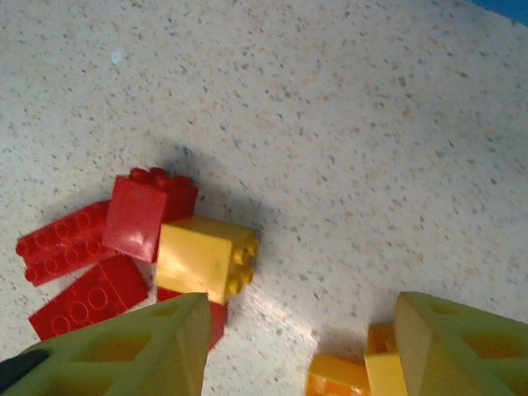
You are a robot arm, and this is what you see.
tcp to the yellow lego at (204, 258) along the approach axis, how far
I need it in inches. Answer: 2.8 in
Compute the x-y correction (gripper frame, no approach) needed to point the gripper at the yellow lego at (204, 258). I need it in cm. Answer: 4.6 cm to the left, 4.1 cm down
